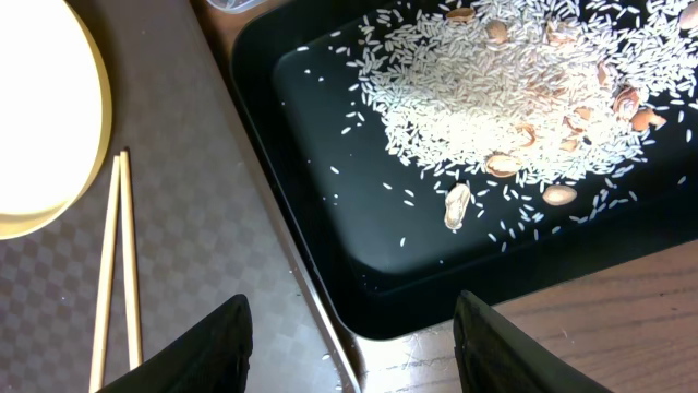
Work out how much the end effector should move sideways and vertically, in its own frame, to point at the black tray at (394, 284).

right 3.1 centimeters, down 7.8 centimeters

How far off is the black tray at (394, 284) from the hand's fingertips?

~14.2 centimeters

